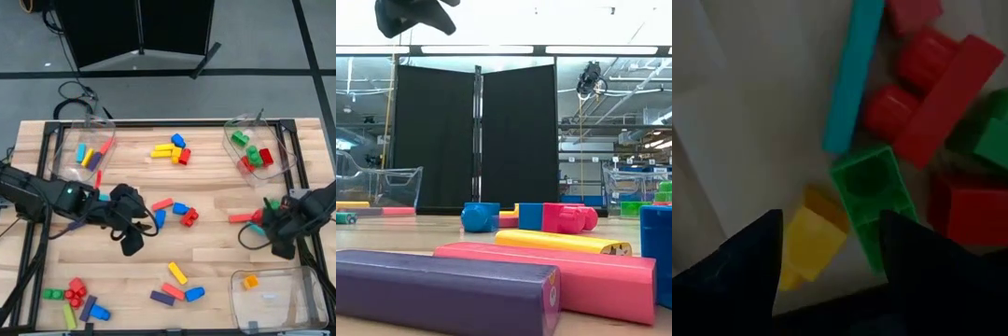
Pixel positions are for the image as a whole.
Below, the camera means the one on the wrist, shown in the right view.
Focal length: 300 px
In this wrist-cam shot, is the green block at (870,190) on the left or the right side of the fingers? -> Right, that's it.
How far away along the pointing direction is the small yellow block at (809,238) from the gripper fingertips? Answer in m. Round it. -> Looks like 0.05 metres.
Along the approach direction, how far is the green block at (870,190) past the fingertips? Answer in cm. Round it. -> 6 centimetres in the pointing direction.
